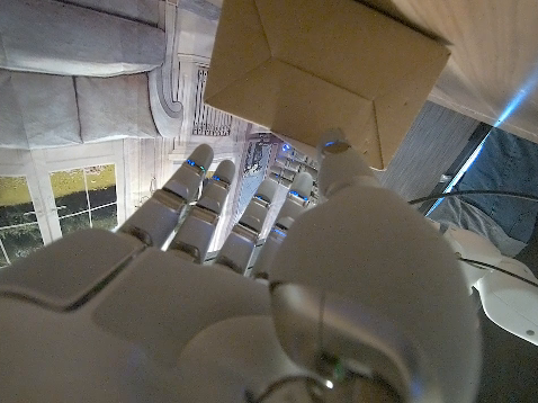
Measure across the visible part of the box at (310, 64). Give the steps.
Actual size ≈ 14.5 cm
Edges: (218, 25), (419, 111)
Apparent size = √((419 - 218)² + (111 - 25)²) = 219 px
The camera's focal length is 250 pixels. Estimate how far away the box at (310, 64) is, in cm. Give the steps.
Depth = focal length · actual size / apparent size = 250 · 14.5 / 219 = 16.6 cm
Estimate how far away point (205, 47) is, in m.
0.68
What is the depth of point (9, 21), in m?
0.45
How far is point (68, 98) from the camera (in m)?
0.55
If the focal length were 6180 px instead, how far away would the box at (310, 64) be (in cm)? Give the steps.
Depth = focal length · actual size / apparent size = 6180 · 14.5 / 219 = 409.2 cm
